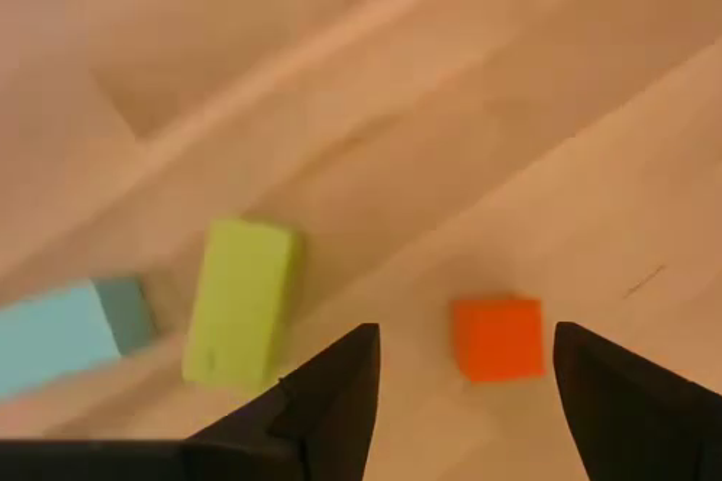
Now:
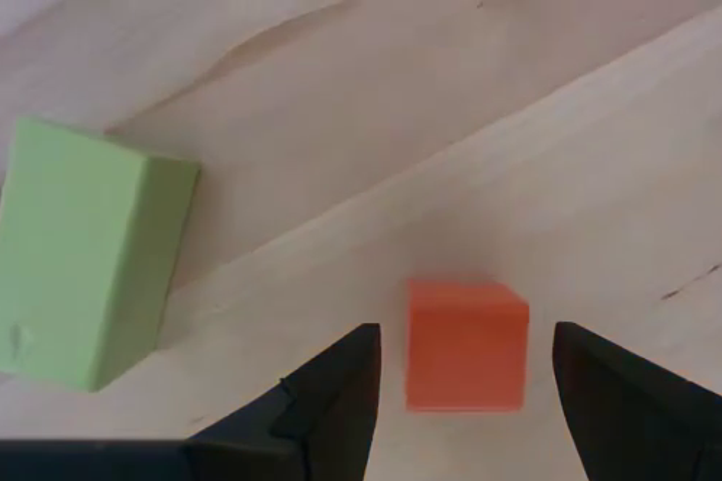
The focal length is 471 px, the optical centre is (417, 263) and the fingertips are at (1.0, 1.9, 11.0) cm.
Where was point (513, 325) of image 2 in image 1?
[530, 319]
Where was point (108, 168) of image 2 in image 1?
[268, 243]
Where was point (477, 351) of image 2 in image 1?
[511, 337]
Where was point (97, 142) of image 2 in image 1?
[262, 228]
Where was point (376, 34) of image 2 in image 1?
[418, 133]
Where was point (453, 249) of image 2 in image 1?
[480, 273]
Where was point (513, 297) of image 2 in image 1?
[527, 301]
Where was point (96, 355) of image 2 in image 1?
[263, 370]
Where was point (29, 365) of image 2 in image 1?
[220, 378]
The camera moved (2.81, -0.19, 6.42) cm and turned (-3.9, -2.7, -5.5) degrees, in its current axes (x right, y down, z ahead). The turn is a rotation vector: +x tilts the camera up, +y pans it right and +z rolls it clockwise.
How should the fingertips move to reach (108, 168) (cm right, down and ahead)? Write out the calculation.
Same point in image 1: (268, 243)
Lens distortion: small
Without the rotation = (268, 243) rotated by (3.9, 2.7, 5.5) degrees = (295, 198)
Disparity in x = 295 − 108 = 187 px
Pixels from centre = 295 − 417 = -122 px
Depth = (focal length × move right − pixels from centre × move ahead) / disparity = (471 × 2.81 − (-122) × 6.42) / 187 = (1323.51 − (-783.24)) / 187 = 2106.75 / 187 = 11.3 cm
Right of the camera ≈ -7.6 cm
Down from the camera ≈ -2.3 cm
Offset = (right, down, depth) − fingertips = (-7.6, -2.3, 11.3) − (1.0, 1.9, 11.0) = (-8.6, -4.2, 0.3) cm
Between the fingers? no
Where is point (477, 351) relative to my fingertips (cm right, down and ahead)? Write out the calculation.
Same point in image 1: (511, 337)
Lens distortion: small
Without the rotation = (511, 337) rotated by (3.9, 2.7, 5.5) degrees = (527, 315)
Disparity in x = 527 − 477 = 50 px
Pixels from centre = 527 − 417 = 110 px
Depth = (focal length × move right − pixels from centre × move ahead) / disparity = (471 × 2.81 − 110 × 6.42) / 50 = (1323.51 − 706.2) / 50 = 617.31 / 50 = 12.3 cm
Right of the camera = (x − centre x) × depth / focal length = (477 − 417) × 12.3 / 471 = 1.6 cm
Down from the camera = (y − centre y) × depth / focal length = (351 − 263) × 12.3 / 471 = 2.3 cm
Offset = (right, down, depth) − fingertips = (1.6, 2.3, 12.3) − (1.0, 1.9, 11.0) = (0.6, 0.4, 1.3) cm
Between the fingers? maybe
